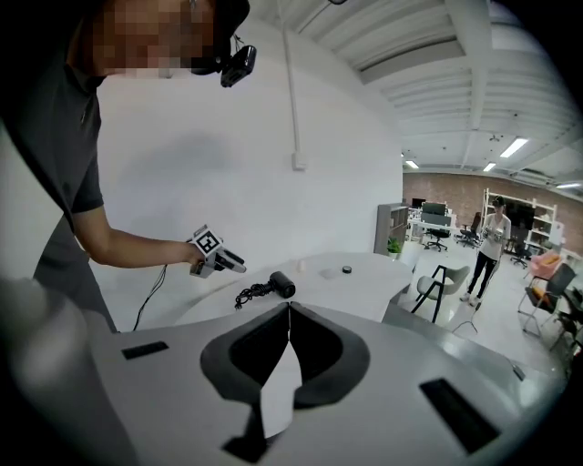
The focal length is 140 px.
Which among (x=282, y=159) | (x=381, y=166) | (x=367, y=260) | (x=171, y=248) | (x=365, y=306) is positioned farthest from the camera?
(x=381, y=166)

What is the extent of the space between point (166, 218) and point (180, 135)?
1.188ft

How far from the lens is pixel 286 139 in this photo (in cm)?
67.7

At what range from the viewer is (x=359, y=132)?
3.263 feet

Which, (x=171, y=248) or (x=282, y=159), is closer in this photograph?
(x=171, y=248)

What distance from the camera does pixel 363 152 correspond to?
106.8 cm

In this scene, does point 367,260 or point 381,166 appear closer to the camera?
point 367,260

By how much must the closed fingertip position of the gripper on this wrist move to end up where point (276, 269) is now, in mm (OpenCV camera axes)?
(-84, 160, 634)

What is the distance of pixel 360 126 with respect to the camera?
3.257ft

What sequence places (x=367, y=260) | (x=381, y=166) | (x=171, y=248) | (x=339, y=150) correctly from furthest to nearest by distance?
(x=381, y=166)
(x=339, y=150)
(x=367, y=260)
(x=171, y=248)

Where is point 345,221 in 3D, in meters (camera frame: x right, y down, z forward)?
(0.426, -0.080, 1.066)

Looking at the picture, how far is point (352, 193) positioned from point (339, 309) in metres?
0.916

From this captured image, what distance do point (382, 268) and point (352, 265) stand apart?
16.9cm

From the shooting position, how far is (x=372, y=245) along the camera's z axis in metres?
1.407

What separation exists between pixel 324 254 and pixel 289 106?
3.134 feet

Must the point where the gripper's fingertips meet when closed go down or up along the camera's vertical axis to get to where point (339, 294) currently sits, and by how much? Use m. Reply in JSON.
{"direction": "down", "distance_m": 0.204}

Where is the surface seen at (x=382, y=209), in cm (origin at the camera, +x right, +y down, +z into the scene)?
(94.6, -23.2, 130.0)

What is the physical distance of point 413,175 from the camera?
4067mm

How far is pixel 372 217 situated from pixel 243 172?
1.273 metres

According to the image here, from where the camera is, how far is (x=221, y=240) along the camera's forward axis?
0.394m

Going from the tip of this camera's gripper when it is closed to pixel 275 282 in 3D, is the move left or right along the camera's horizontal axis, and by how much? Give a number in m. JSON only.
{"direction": "left", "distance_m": 0.063}

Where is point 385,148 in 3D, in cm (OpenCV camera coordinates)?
(110.0, -98.3, 129.9)

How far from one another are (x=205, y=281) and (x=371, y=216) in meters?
1.469

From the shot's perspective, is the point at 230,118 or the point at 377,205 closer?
the point at 230,118

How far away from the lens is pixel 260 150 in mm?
620

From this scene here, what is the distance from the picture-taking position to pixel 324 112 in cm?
76.7

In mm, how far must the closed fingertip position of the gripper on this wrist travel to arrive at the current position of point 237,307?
475
